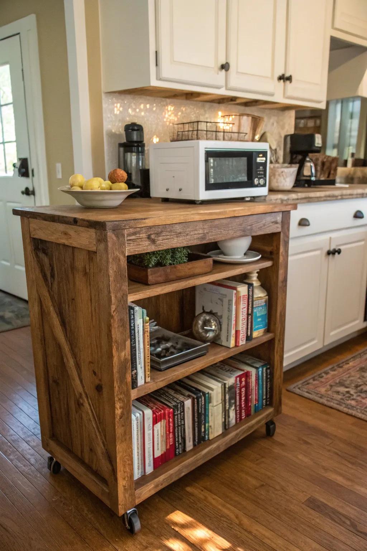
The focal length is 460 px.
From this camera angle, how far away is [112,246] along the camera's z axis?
3.94 ft

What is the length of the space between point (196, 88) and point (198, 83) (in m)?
0.02

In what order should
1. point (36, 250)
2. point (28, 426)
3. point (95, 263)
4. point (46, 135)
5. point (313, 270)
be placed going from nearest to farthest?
point (95, 263), point (36, 250), point (28, 426), point (313, 270), point (46, 135)

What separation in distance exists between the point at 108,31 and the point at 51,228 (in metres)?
1.11

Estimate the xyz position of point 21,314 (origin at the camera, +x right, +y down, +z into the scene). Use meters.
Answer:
(-1.19, 0.29, 3.37)

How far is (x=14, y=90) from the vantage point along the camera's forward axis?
3.29 metres

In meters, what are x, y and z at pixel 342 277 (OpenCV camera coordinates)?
(0.91, 0.01, 2.62)

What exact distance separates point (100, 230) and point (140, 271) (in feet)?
0.87

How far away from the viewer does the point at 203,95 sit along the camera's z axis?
2.31 m

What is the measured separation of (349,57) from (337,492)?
2.85m

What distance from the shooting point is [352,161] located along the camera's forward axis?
3512 mm

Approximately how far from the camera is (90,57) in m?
2.10

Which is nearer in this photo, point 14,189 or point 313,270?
point 313,270

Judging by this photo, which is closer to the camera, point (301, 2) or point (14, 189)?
point (301, 2)

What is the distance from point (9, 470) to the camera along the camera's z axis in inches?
67.4

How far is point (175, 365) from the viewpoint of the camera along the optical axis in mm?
1563

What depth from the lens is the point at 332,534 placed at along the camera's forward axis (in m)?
1.41

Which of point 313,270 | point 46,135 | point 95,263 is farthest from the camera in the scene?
point 46,135

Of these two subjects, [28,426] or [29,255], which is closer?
[29,255]

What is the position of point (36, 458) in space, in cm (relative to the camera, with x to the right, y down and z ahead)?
(-58, 72, 179)

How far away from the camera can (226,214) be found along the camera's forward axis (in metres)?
1.54

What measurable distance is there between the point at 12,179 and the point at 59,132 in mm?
848

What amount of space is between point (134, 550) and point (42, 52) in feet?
9.30
